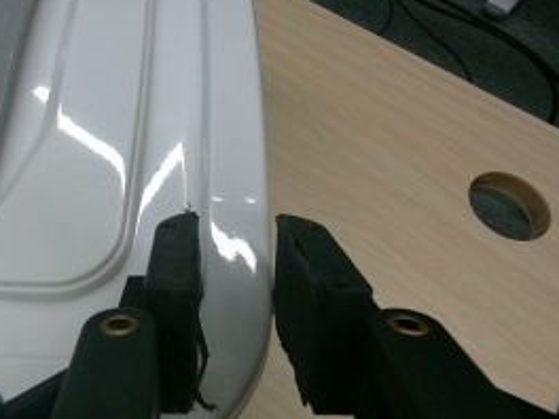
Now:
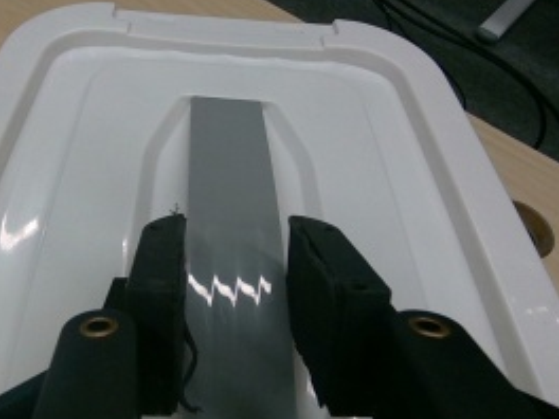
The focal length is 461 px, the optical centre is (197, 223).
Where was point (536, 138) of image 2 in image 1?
[548, 117]
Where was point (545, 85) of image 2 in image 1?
[557, 62]
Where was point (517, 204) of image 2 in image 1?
[508, 177]
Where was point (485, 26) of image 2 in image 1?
[493, 1]
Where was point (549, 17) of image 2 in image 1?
out of view
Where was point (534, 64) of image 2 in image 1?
[546, 40]
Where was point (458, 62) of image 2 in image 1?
[463, 40]
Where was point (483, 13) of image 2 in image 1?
out of view
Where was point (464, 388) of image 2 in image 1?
on the gripper
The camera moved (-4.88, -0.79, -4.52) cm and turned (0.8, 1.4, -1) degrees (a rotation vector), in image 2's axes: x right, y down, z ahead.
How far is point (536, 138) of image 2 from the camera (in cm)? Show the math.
In image 1: (548, 117)
Lens distortion: small
Without the rotation = (548, 117) rotated by (-0.8, -1.4, 1) degrees = (531, 132)
Parallax in y = 132 - 138 = -6 px, too small to triangulate
Estimated depth ~ 125.2 cm
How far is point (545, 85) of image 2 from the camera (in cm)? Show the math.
In image 1: (557, 62)
Lens distortion: small
Without the rotation = (557, 62) rotated by (-0.8, -1.4, 1) degrees = (540, 78)
Parallax in y = 78 - 85 = -7 px, too small to triangulate
Estimated depth ~ 136.0 cm
